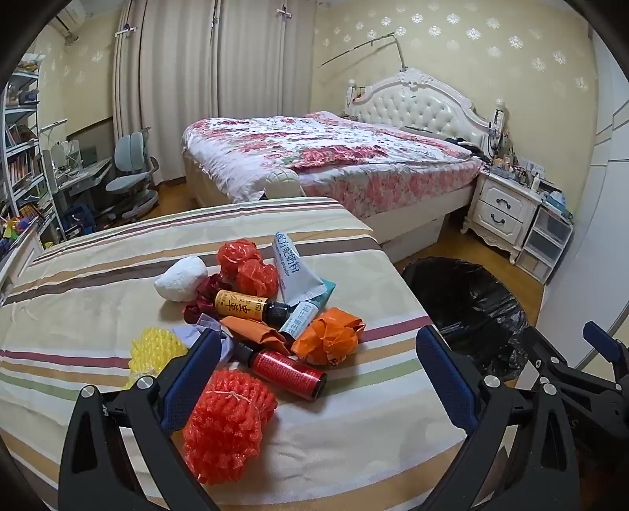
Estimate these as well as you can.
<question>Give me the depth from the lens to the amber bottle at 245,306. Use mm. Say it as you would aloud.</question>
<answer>two hundred one millimetres</answer>
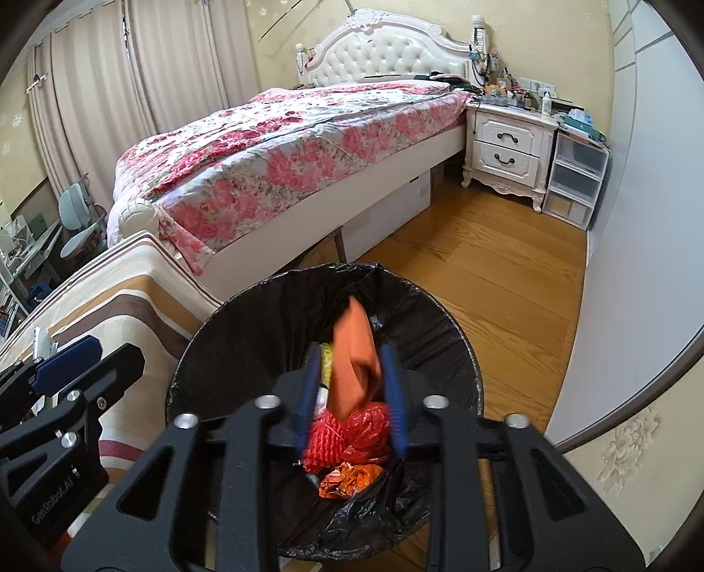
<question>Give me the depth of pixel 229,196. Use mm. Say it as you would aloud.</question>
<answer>five hundred sixty-eight millimetres</answer>
